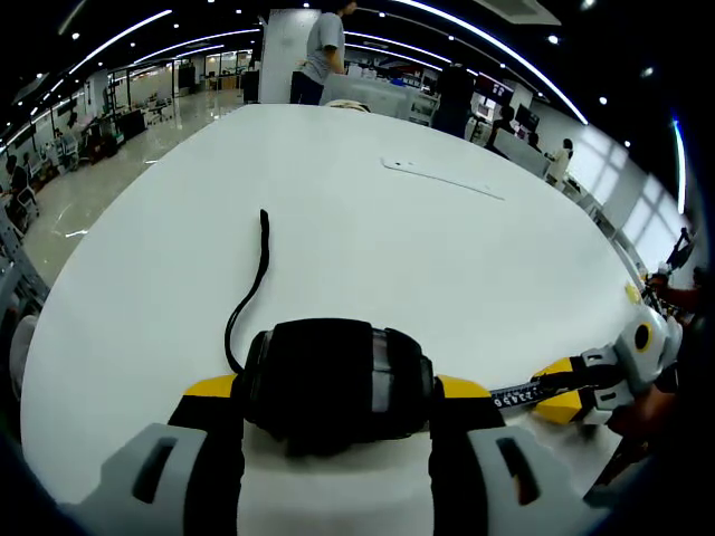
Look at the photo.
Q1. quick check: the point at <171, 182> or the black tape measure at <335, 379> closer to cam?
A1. the black tape measure at <335, 379>

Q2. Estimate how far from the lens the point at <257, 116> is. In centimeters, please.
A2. about 55.1 centimeters

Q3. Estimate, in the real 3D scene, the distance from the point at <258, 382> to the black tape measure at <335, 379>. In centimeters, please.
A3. about 3.1 centimeters

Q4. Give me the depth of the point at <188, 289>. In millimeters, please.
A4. about 164 millimeters

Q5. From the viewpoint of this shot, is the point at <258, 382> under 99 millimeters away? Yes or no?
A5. yes

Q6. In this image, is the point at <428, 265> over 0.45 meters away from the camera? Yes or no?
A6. no

